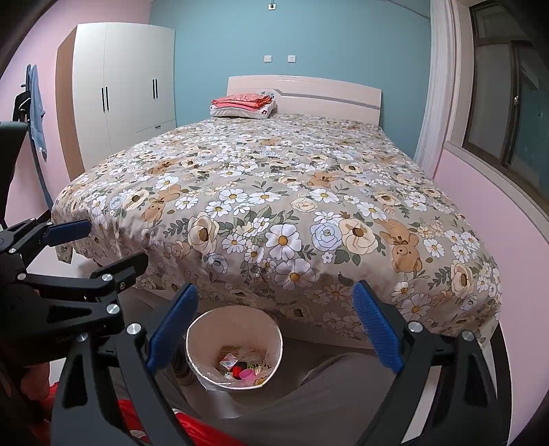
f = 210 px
(1) What's the distance from my viewpoint to the pillow @ (x=243, y=102)? Measure in m.
Solution: 1.73 m
(2) How far back from the lens is the white wardrobe @ (x=126, y=89)? Measure in m.
Solution: 1.43 m
(3) Guess how far the bin @ (x=234, y=346) is from the lens. Measure in m.
Solution: 0.65 m
(4) The point at (x=389, y=117) is less than 4 m from camera, true? (Y/N)
Solution: Y
(5) Guess how far the point at (x=425, y=345) is from the lens. Measure in m.
Solution: 0.06 m
(6) Compared with the point at (x=171, y=293), is the point at (x=133, y=114) closer to the camera? (Y/N)
Solution: N
(7) Is the camera closer to the point at (x=253, y=217) than to the point at (x=373, y=85)? (Y/N)
Solution: Y
